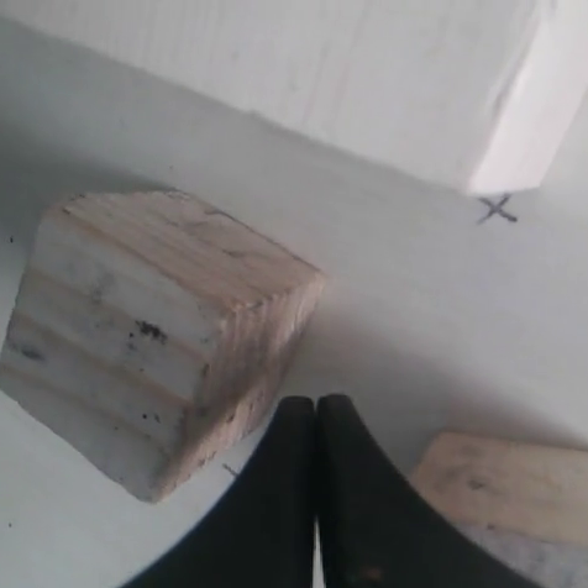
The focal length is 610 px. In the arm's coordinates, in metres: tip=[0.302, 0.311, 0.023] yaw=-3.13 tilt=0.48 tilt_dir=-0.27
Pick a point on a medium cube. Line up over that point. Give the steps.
Medium cube: pixel (151, 335)
Where the gripper would land: (383, 373)
Error right in the image: about -0.035 m
Error up in the image: about 0.019 m
Image right, in the arm's axes = (cos(yaw), sin(yaw)) = (cos(-3.13), sin(-3.13)) = (-1.000, -0.012)
Image up, in the arm's axes = (-sin(yaw), cos(yaw)) = (0.012, -1.000)
Move = error right * image right + error up * image up = -0.035 * (-1.000, -0.012) + 0.019 * (0.012, -1.000) = (0.035, -0.019) m
Goal = tip + move = (0.302, 0.311) + (0.035, -0.019) = (0.337, 0.292) m
Length of the move = sqrt(0.035^2 + (-0.019)^2) = 0.040 m
Lined up already (within 0.02 m)? 0.040 >= 0.02, so no
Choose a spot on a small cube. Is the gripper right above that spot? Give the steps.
Small cube: pixel (528, 507)
Where the gripper would land: (383, 373)
Error right in the image: about 0.039 m
Error up in the image: about -0.007 m
Image right, in the arm's axes = (cos(yaw), sin(yaw)) = (cos(-3.13), sin(-3.13)) = (-1.000, -0.012)
Image up, in the arm's axes = (-sin(yaw), cos(yaw)) = (0.012, -1.000)
Move = error right * image right + error up * image up = 0.039 * (-1.000, -0.012) + (-0.007) * (0.012, -1.000) = (-0.039, 0.007) m
Goal = tip + move = (0.302, 0.311) + (-0.039, 0.007) = (0.263, 0.318) m
Length of the move = sqrt((-0.039)^2 + 0.007^2) = 0.040 m
Lined up (within 0.02 m)? 0.040 >= 0.02, so no
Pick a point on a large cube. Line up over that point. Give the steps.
Large cube: pixel (323, 73)
Where the gripper would land: (383, 373)
Error right in the image: about 0.015 m (measured parallel to the ground, though from here the point appears left of the landing spot)
Error up in the image: about 0.067 m
Image right, in the arm's axes = (cos(yaw), sin(yaw)) = (cos(-3.13), sin(-3.13)) = (-1.000, -0.012)
Image up, in the arm's axes = (-sin(yaw), cos(yaw)) = (0.012, -1.000)
Move = error right * image right + error up * image up = 0.015 * (-1.000, -0.012) + 0.067 * (0.012, -1.000) = (-0.014, -0.067) m
Goal = tip + move = (0.302, 0.311) + (-0.014, -0.067) = (0.288, 0.244) m
Length of the move = sqrt((-0.014)^2 + (-0.067)^2) = 0.068 m
Lined up already (within 0.02 m)? 0.068 >= 0.02, so no
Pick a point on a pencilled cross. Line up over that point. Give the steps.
Pencilled cross: pixel (497, 210)
Where the gripper would land: (383, 373)
Error right in the image: about 0.024 m
Error up in the image: about 0.044 m
Image right, in the arm's axes = (cos(yaw), sin(yaw)) = (cos(-3.13), sin(-3.13)) = (-1.000, -0.012)
Image up, in the arm's axes = (-sin(yaw), cos(yaw)) = (0.012, -1.000)
Move = error right * image right + error up * image up = 0.024 * (-1.000, -0.012) + 0.044 * (0.012, -1.000) = (-0.023, -0.044) m
Goal = tip + move = (0.302, 0.311) + (-0.023, -0.044) = (0.279, 0.267) m
Length of the move = sqrt((-0.023)^2 + (-0.044)^2) = 0.050 m
Lined up already (within 0.02 m)? 0.050 >= 0.02, so no
